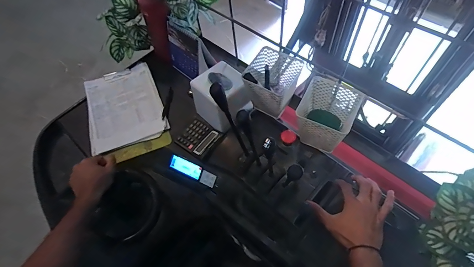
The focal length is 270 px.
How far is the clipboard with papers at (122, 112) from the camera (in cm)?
86.8
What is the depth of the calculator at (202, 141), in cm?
76.6
